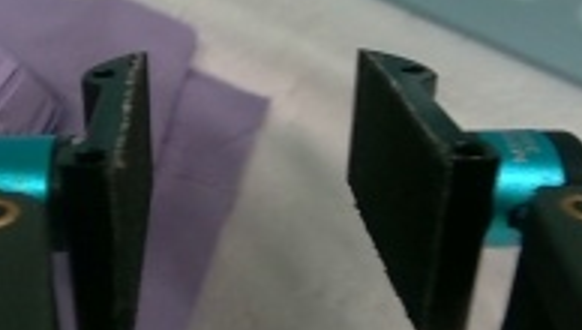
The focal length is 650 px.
Query: Between the surface at <532, 61> and the surface at <430, 319>, what's closest to the camera?
Result: the surface at <430, 319>
Query: How far is the surface at <454, 145> from me, looking through this camera?
Result: 0.080 metres
Query: The surface at <415, 172> is how far from the camera?
Result: 0.086 metres
Query: The surface at <577, 253> is how far from the camera?
Result: 0.071 metres
Query: distance camera the surface at <529, 289>
Result: 0.077 metres
Query: How far is the surface at <406, 241> from me, looking through this camera?
Result: 0.090 metres
